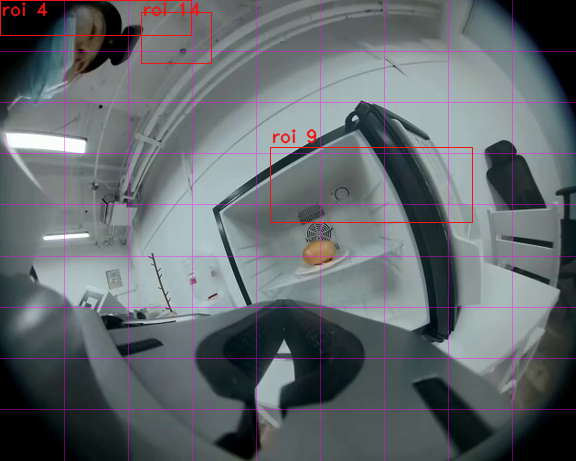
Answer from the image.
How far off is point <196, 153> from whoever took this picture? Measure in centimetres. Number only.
135.2
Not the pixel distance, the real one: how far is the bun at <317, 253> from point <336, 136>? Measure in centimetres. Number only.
26.8
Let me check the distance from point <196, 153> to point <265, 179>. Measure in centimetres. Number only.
170.4
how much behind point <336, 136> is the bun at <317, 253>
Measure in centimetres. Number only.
11.4
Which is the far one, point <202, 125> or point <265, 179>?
point <202, 125>
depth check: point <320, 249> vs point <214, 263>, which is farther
point <214, 263>
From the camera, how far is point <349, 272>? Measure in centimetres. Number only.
42.4
